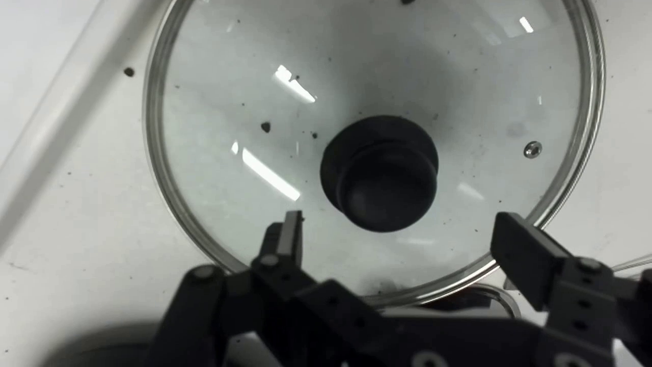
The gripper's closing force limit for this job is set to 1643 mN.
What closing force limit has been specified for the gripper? 1643 mN
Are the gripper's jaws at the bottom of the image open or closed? Open
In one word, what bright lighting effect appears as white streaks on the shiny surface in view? Reflections
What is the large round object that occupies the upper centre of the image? A glass lid
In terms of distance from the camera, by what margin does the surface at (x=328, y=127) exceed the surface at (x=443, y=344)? 12.8 centimetres
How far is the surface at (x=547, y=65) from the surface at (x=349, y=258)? 16.7 centimetres
